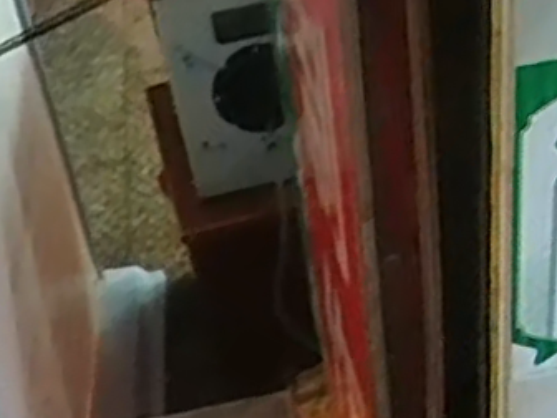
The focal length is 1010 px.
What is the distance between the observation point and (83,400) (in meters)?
1.72

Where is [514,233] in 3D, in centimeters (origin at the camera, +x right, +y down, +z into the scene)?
(14.1, 1.4, 59.5)

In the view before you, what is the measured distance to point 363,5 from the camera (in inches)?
22.02

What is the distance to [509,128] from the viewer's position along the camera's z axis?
21.49 inches

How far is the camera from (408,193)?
2.040ft

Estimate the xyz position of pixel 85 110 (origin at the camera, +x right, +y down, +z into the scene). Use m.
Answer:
(-0.534, -0.274, 2.839)

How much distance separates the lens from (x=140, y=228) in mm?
2372

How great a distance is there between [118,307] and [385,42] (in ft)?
5.28

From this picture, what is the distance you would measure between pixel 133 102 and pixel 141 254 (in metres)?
0.50

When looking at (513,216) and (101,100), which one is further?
(101,100)

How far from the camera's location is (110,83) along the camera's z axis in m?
2.86

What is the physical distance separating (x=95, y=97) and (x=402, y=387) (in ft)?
7.37

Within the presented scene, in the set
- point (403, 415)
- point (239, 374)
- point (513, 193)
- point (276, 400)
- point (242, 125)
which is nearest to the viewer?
point (513, 193)

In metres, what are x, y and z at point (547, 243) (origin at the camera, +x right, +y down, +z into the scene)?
(0.163, 0.021, 0.600)

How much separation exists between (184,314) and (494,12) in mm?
1300

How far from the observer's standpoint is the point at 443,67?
20.83 inches

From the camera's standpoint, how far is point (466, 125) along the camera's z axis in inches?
22.05

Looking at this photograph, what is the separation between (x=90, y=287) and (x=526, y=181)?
157.7cm

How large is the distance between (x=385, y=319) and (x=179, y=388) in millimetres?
1138

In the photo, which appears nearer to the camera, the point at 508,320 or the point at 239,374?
the point at 508,320

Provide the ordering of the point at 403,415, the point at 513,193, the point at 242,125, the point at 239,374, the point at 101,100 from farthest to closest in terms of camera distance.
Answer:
the point at 101,100
the point at 239,374
the point at 242,125
the point at 403,415
the point at 513,193

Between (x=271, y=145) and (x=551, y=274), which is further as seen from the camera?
(x=271, y=145)

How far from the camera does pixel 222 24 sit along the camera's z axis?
57.46 inches
